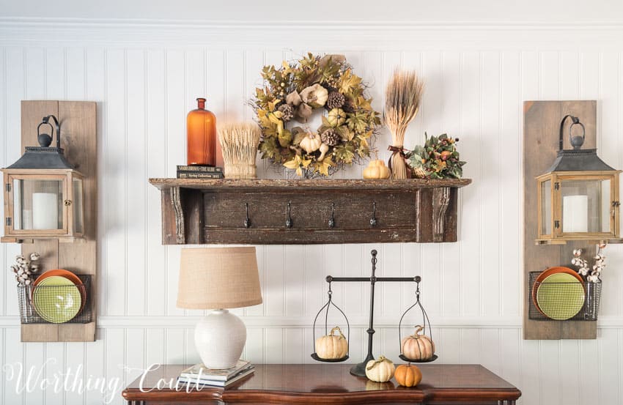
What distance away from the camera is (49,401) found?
2.42 m

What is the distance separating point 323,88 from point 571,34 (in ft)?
4.28

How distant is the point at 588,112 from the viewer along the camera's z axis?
2.47 meters

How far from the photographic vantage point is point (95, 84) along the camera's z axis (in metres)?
2.47

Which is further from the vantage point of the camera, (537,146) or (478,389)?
(537,146)

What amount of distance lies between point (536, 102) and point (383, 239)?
1.04m

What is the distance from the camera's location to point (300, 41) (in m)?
2.49

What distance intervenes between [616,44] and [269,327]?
228 centimetres

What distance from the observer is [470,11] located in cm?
233

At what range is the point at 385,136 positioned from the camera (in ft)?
8.16

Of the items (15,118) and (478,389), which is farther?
(15,118)

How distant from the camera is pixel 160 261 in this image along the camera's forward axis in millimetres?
2459

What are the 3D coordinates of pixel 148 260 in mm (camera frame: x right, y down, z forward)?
(-822, 292, 2457)

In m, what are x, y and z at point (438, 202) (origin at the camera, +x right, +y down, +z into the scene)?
(0.62, 0.00, 2.38)

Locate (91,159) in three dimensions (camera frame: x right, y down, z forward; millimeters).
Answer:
(-1102, -216, 2439)

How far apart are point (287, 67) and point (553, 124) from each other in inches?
54.2

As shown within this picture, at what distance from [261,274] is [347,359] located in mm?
593

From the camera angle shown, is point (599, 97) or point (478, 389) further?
point (599, 97)

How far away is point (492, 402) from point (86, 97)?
7.77 ft

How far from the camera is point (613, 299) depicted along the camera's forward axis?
2473 mm

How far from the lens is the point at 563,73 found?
2498mm
